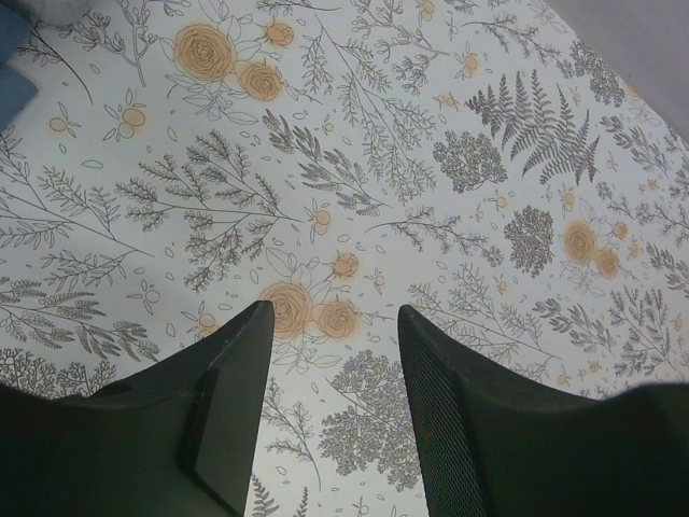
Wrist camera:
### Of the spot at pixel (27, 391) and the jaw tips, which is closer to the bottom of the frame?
the spot at pixel (27, 391)

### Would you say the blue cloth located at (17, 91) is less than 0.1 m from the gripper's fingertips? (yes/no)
no

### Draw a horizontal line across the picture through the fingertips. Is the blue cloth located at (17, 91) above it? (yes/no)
yes

